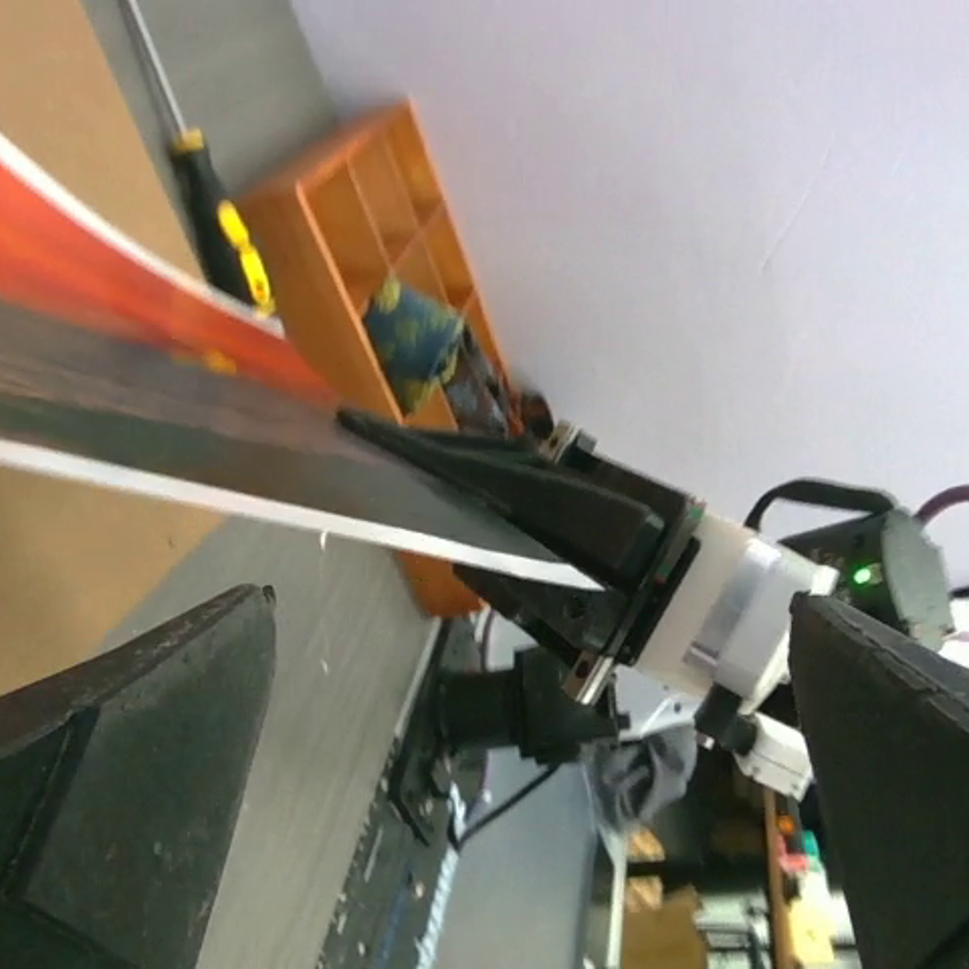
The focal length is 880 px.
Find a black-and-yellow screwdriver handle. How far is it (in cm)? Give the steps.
Pixel: (231, 261)
Edges: (178, 135), (248, 303)
Size in the image = √((248 − 178)² + (303 − 135)²) = 182 px
Actual size ≈ 9.8 cm
Distance from the camera = focal length × actual size / size in the image = 880 × 9.8 / 182 = 47.4 cm
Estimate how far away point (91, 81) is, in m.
0.430
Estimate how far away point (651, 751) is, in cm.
107.9
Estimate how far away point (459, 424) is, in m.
0.711
